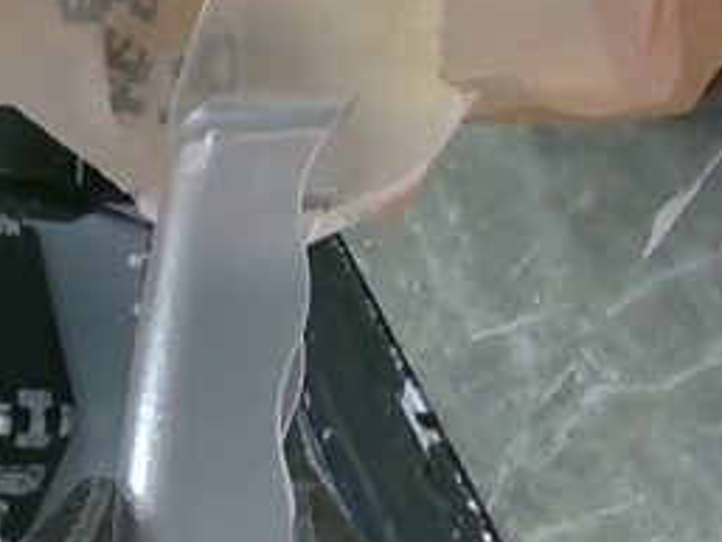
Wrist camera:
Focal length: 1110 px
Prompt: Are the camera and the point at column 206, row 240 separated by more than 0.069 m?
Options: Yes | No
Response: Yes

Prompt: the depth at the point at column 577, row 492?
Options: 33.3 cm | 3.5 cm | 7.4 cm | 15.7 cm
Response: 33.3 cm

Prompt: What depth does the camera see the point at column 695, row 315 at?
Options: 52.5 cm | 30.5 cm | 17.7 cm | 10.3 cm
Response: 30.5 cm

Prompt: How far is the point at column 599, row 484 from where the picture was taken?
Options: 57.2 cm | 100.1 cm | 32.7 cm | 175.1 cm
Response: 32.7 cm

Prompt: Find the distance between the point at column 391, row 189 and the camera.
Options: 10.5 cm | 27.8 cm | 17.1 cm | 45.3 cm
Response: 17.1 cm

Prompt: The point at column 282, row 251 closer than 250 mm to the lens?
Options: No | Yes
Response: Yes

